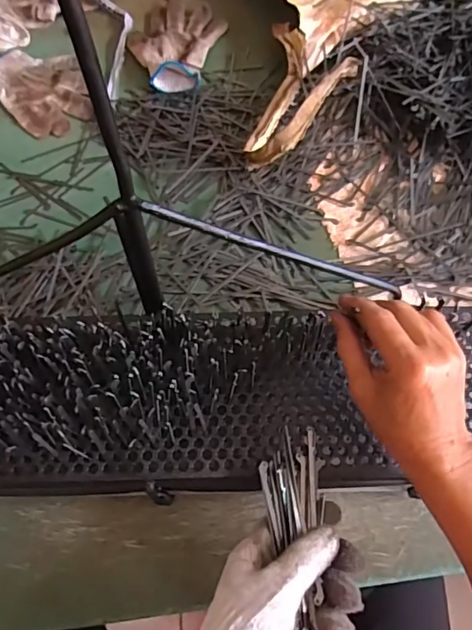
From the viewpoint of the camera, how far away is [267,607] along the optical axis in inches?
11.52

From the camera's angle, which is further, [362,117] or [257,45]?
[257,45]

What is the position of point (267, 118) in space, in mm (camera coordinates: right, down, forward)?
(40, -251, 643)

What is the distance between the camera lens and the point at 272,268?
56.4 cm

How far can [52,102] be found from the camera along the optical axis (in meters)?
0.69

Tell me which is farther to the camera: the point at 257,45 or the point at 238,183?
the point at 257,45

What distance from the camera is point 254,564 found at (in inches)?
12.74

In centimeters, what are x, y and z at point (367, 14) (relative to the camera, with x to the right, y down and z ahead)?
(17.7, -40.5, 68.4)

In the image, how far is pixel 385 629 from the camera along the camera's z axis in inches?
18.25

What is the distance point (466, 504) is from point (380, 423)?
0.221 feet

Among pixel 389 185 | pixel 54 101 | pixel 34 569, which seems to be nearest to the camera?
pixel 34 569

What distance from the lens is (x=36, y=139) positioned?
0.67 m

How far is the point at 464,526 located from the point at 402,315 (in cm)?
13.4

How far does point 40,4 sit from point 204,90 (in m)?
0.31

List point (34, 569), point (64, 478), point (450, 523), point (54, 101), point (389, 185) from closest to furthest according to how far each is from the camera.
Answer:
point (450, 523) < point (64, 478) < point (34, 569) < point (389, 185) < point (54, 101)

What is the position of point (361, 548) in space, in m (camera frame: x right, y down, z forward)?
(0.110, 0.204, 0.433)

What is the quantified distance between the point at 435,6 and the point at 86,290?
0.60m

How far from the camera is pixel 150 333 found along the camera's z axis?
15.68 inches

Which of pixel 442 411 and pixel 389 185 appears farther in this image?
pixel 389 185

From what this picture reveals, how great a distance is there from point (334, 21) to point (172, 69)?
22.8 centimetres

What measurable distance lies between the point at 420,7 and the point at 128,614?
800mm

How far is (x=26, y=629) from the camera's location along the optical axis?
16.08 inches

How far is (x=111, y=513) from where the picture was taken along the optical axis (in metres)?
0.44
